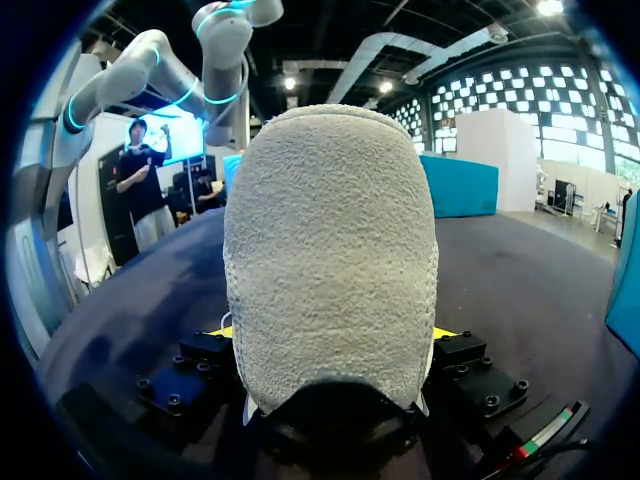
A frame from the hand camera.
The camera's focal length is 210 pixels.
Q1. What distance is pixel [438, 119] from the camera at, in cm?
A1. It's 491.5 cm away.

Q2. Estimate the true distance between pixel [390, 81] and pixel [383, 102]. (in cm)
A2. roughly 111.8 cm

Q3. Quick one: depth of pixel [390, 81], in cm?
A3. Close to 492.0 cm.

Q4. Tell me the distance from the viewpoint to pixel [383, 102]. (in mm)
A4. It's about 6035 mm away.

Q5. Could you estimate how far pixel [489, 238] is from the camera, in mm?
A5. I'd say 298 mm.

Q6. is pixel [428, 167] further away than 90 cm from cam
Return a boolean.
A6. false

